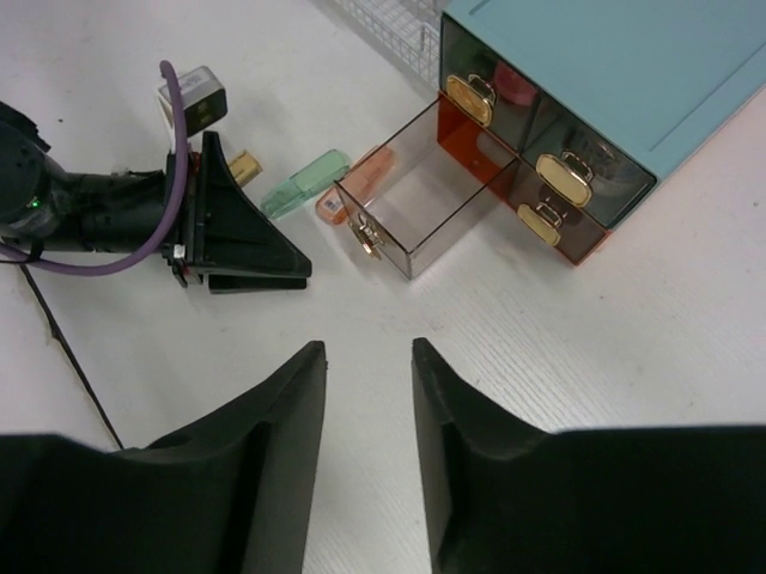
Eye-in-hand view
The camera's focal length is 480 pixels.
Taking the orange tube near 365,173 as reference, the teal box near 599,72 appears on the right side in the photo.
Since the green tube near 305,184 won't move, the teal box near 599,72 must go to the left in the image to meet it.
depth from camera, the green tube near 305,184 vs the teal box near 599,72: farther
